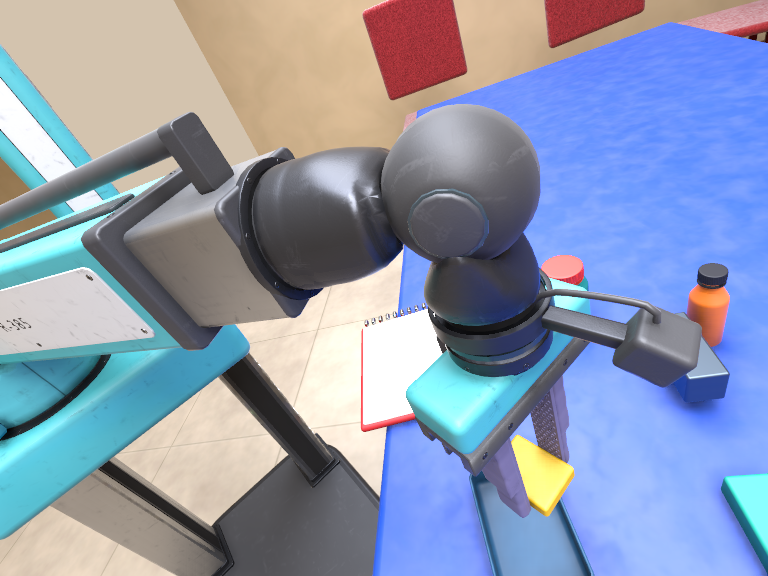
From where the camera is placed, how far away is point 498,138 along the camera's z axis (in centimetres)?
15.7

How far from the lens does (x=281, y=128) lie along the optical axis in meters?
3.35

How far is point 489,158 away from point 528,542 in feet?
1.42

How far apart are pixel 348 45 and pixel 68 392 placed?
3099 mm

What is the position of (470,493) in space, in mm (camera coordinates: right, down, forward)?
(105, 250, 485)

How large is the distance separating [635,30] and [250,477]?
11.584 feet

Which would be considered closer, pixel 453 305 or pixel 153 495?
pixel 453 305

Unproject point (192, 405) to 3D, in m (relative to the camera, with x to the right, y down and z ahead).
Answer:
(-0.953, 0.585, 1.988)

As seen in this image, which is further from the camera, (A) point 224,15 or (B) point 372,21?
(A) point 224,15

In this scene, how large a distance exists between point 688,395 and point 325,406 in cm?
141.4

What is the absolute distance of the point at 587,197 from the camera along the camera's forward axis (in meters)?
0.88

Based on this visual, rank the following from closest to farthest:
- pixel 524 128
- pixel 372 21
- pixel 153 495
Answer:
pixel 153 495
pixel 524 128
pixel 372 21

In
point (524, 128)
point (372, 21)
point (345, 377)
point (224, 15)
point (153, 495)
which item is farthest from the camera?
point (224, 15)

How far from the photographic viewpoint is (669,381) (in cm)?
16.8

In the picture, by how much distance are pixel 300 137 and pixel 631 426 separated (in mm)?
3387

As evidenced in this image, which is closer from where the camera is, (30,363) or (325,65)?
(30,363)

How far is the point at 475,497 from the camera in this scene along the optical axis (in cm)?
45.1

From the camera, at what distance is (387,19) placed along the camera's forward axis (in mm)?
2156

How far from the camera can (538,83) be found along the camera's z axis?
161.5cm

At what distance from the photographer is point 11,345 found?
1.137 ft

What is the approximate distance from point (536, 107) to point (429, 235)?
148.6 centimetres

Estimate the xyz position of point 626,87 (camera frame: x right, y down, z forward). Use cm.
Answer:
(77.4, -64.0, 127.5)

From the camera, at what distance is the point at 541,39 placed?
2.79 meters
